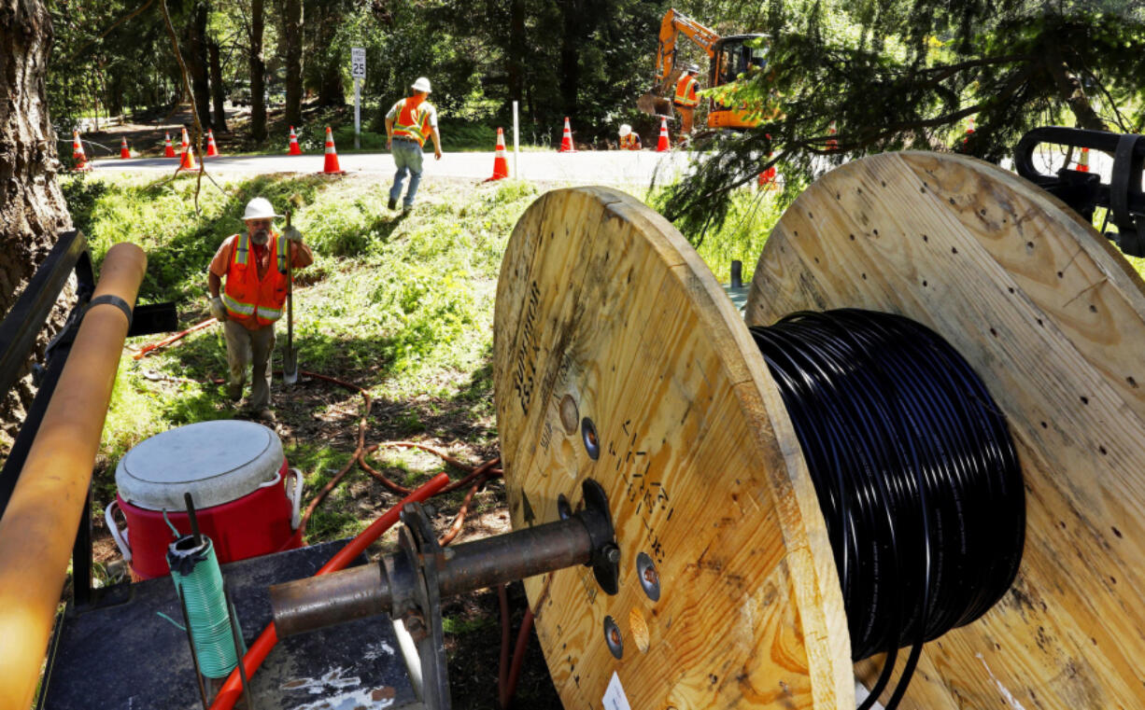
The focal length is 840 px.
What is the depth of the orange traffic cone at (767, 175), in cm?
559.8
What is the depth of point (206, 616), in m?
2.076
